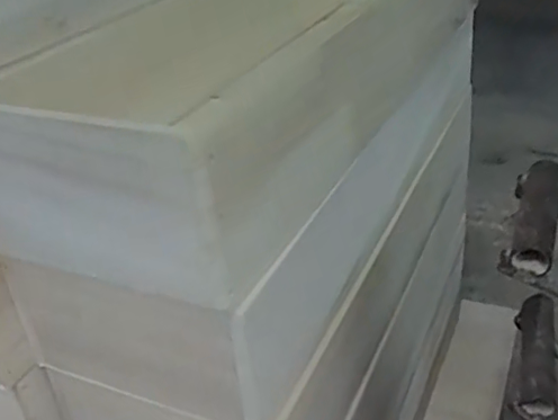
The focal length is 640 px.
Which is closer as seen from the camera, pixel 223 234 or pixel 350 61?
pixel 223 234

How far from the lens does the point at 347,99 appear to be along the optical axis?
15.43 inches

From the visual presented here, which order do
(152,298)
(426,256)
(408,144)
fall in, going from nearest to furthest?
(152,298) < (408,144) < (426,256)

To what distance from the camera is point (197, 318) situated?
315 millimetres

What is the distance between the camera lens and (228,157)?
0.27m

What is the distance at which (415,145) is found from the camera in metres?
0.57

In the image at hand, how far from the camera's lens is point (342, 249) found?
0.42 m

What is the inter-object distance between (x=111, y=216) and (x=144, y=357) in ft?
0.33

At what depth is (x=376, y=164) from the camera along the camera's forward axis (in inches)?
18.25

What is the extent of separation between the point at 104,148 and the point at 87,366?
0.17 m

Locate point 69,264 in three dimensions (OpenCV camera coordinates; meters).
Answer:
(-0.112, 0.029, 0.341)

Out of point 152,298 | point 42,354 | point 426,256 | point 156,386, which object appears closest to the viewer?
point 152,298

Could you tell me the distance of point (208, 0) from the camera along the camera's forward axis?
0.55 m

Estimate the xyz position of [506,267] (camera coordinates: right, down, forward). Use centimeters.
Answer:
(12.3, 3.1, 35.2)

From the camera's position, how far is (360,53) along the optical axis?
40.0 centimetres

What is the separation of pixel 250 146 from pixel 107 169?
0.07 meters

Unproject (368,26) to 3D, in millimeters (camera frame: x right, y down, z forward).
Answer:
(56, -115, 407)

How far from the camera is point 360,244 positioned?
1.498 feet

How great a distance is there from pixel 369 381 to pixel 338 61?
0.27 metres

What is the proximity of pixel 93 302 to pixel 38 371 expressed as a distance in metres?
0.10

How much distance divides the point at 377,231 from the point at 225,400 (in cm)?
19.8

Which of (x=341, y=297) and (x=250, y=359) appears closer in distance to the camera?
(x=250, y=359)
